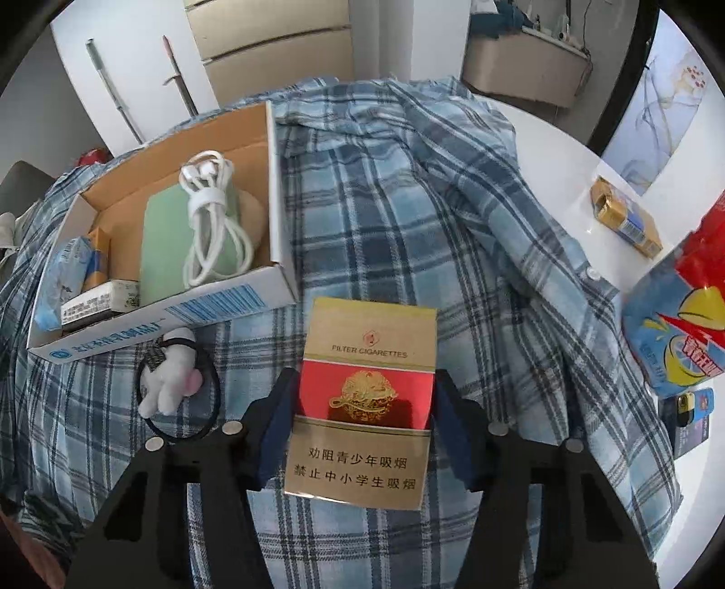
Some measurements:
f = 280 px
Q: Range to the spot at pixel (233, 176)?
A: It's 7.7 inches away.
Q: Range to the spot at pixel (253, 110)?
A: It's 7.4 inches away.
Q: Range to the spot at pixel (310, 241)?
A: It's 6.6 inches away.
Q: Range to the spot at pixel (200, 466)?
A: It's 2.4 inches away.
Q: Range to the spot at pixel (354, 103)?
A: It's 8.6 inches away.
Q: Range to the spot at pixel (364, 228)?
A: It's 6.6 inches away.
